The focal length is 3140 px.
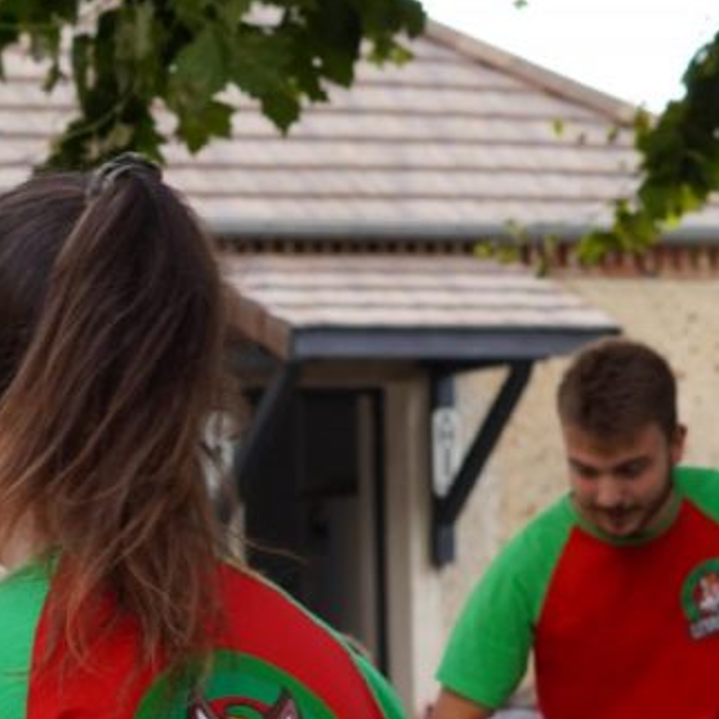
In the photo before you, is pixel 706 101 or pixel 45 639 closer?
pixel 45 639

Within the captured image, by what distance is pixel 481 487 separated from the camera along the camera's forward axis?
20.4 meters

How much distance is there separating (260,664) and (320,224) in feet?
58.3

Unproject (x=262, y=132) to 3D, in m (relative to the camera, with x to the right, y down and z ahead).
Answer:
(-0.66, -1.52, 21.26)

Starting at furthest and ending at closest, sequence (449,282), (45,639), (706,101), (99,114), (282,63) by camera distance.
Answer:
(449,282) → (706,101) → (99,114) → (282,63) → (45,639)

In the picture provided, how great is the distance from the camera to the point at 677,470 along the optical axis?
5.57 metres

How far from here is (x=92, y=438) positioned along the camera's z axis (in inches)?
93.4

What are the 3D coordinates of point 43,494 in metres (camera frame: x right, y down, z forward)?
(-0.24, 0.10, 2.38)

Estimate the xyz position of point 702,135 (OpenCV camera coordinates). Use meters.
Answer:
(0.94, -0.61, 8.75)

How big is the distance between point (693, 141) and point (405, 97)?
13111 millimetres

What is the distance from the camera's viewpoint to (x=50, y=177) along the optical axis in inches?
98.7

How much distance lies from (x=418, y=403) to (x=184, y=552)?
17.8 metres

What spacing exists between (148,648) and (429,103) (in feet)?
64.5

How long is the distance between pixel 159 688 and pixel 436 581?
17.9 meters

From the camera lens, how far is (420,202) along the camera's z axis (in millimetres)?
20776

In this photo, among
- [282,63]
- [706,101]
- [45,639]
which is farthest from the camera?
[706,101]

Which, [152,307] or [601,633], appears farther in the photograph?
[601,633]

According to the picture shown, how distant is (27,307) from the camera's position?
2.40m

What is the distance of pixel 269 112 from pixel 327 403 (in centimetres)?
1492

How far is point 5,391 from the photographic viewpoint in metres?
2.41

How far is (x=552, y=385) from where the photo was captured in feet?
68.3

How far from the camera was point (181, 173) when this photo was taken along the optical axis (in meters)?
19.9
